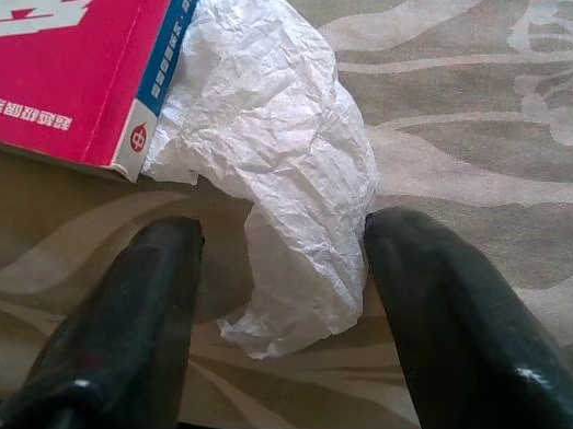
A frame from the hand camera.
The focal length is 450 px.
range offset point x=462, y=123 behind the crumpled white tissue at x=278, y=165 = 2.0 centimetres
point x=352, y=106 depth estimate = 10.8 centimetres
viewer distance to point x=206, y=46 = 10.5 centimetres
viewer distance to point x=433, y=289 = 7.2 centimetres
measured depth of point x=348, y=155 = 10.2 centimetres
